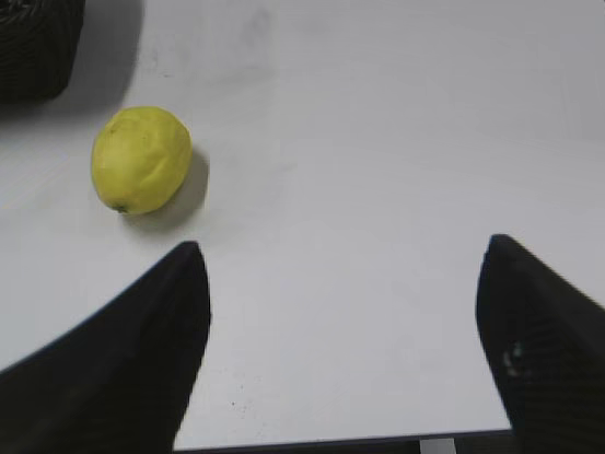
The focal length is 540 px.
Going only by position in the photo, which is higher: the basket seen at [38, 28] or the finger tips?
the basket seen at [38, 28]
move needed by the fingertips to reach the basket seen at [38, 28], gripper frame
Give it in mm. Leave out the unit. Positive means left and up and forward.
(214, 6, 300)
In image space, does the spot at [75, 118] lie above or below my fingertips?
above
